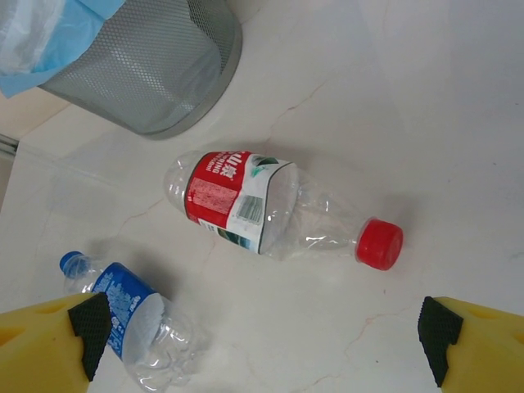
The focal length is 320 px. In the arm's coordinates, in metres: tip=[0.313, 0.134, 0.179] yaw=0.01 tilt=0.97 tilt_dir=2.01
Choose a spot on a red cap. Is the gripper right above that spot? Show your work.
Red cap: at (379, 246)
Spot straight below the gripper: (384, 321)
Error right in the picture ≈ 0.011 m
Error up in the picture ≈ 0.043 m
Picture right, in the arm's axes = (cos(yaw), sin(yaw)) = (cos(0.01), sin(0.01)) = (1.000, 0.010)
Picture up, in the arm's axes = (-sin(yaw), cos(yaw)) = (-0.010, 1.000)
Move = error right × picture right + error up × picture up = 0.011 × (1.000, 0.010) + 0.043 × (-0.010, 1.000) = (0.011, 0.043) m
Target = tip + move = (0.313, 0.134) + (0.011, 0.043) = (0.324, 0.177) m
Length of the move = √(0.011² + 0.043²) = 0.044 m
Lined up (within 0.02 m)? 0.044 ≥ 0.02, so no
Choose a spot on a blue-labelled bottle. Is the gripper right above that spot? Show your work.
Blue-labelled bottle: at (155, 340)
Spot straight below the gripper: (384, 321)
Error right in the picture ≈ -0.195 m
Error up in the picture ≈ -0.017 m
Picture right, in the arm's axes = (cos(yaw), sin(yaw)) = (cos(0.01), sin(0.01)) = (1.000, 0.010)
Picture up, in the arm's axes = (-sin(yaw), cos(yaw)) = (-0.010, 1.000)
Move = error right × picture right + error up × picture up = -0.195 × (1.000, 0.010) + (-0.017) × (-0.010, 1.000) = (-0.195, -0.019) m
Target = tip + move = (0.313, 0.134) + (-0.195, -0.019) = (0.118, 0.115) m
Length of the move = √((-0.195)² + (-0.019)²) = 0.196 m
Lined up (within 0.02 m)? 0.196 ≥ 0.02, so no
